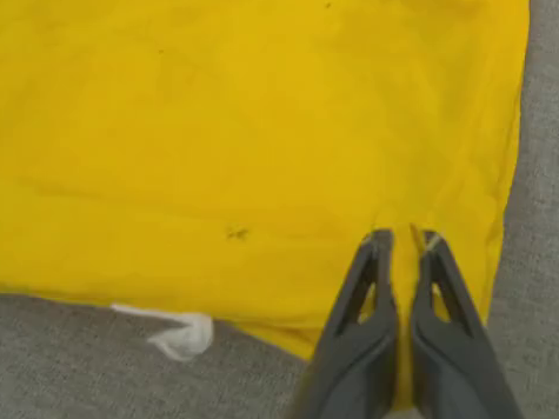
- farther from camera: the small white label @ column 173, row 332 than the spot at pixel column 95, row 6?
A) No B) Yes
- A)
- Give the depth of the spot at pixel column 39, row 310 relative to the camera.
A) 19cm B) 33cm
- A)
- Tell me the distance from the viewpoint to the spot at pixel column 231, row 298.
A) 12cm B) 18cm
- B)
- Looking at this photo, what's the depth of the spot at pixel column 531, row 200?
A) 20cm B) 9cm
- A)
